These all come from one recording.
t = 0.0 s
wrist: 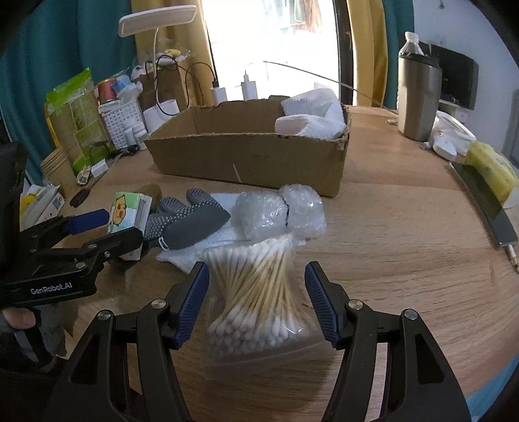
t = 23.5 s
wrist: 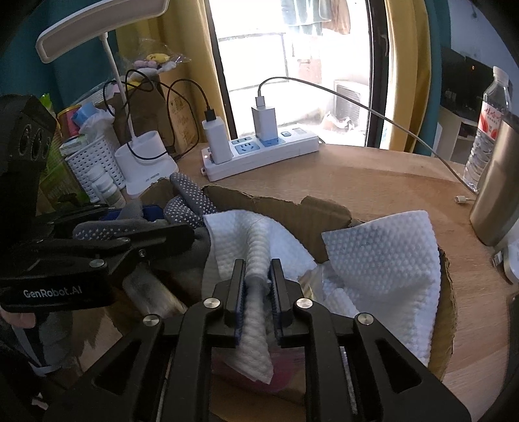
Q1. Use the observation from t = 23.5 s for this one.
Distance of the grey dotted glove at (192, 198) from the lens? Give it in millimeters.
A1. 155 millimeters.

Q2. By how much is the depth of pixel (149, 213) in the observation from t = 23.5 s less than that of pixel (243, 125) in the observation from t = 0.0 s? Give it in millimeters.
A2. 140 millimeters.

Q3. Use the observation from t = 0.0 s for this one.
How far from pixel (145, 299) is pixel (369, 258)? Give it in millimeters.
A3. 192 millimeters.

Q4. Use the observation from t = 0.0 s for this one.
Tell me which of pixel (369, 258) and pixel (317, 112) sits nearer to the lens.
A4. Pixel (369, 258).

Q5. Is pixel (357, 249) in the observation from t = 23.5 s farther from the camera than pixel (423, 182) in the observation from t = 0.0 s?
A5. No.

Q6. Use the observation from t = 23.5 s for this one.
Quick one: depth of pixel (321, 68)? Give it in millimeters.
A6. 1197 millimeters.

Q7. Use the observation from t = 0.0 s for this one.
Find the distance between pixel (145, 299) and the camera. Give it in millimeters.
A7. 143 millimeters.

